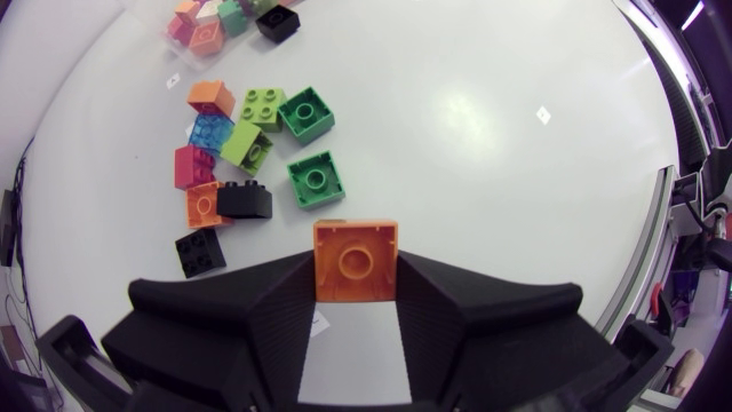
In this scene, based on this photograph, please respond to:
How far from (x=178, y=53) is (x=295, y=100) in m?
0.14

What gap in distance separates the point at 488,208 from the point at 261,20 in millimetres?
274

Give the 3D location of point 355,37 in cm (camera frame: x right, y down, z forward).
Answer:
(0.0, -14.6, 22.3)

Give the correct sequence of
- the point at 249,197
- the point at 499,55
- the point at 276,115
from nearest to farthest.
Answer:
the point at 249,197, the point at 276,115, the point at 499,55

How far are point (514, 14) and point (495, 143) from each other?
21.4 cm

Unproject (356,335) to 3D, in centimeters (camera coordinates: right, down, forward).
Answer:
(0.1, 11.0, 16.9)

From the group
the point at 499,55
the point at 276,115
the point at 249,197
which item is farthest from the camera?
the point at 499,55

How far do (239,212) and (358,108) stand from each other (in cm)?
12.3

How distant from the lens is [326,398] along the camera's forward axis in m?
0.16

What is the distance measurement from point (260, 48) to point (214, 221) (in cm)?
17.4

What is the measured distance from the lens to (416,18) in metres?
0.23

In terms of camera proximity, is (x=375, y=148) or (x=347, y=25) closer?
(x=375, y=148)

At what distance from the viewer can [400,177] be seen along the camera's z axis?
0.19m

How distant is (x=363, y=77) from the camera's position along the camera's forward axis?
212mm

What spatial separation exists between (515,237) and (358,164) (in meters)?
0.14

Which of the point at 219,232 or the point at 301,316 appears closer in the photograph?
the point at 301,316

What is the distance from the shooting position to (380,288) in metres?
0.10

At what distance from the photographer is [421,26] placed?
0.23 m

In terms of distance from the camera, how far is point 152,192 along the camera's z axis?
0.19m

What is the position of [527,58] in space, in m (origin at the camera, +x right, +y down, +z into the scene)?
(0.196, -0.145, 0.220)

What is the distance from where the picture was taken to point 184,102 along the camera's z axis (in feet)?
0.70

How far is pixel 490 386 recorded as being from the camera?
29mm
